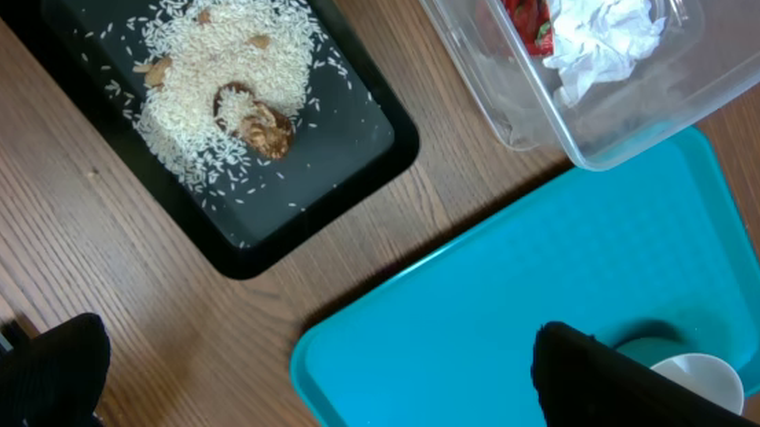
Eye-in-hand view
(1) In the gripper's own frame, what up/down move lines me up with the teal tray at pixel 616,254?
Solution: 16.7 centimeters down
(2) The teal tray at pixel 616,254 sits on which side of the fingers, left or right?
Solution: Right
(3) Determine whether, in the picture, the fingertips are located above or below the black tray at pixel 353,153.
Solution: Below
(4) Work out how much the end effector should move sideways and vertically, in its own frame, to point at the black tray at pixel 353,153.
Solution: 2.4 centimeters to the right; 6.8 centimeters down
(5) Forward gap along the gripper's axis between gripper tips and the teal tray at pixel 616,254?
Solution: 26.5 centimeters
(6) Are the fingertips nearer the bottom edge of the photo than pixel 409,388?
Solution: No
